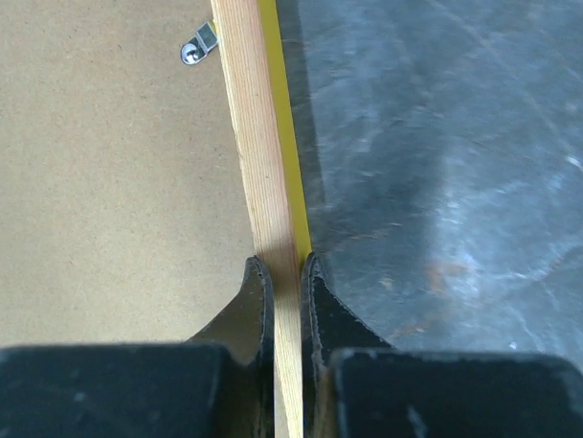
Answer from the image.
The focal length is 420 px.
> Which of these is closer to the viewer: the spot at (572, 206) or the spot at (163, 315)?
The spot at (572, 206)
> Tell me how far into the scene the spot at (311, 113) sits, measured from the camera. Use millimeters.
About 145mm
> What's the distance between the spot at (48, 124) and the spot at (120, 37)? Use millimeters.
About 49mm
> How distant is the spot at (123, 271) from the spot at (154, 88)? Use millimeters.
About 78mm
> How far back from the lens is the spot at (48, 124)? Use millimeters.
About 171mm
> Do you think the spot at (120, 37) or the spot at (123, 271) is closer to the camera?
The spot at (120, 37)
